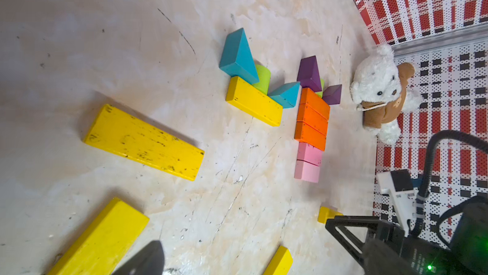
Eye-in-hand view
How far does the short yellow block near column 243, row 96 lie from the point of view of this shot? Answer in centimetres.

About 24.6 cm

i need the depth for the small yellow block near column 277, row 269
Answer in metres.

About 0.300 m

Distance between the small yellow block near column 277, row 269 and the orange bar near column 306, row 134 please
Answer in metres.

About 0.197 m

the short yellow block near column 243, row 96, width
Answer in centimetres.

About 3.2 cm

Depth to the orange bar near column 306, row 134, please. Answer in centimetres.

About 35.4 cm

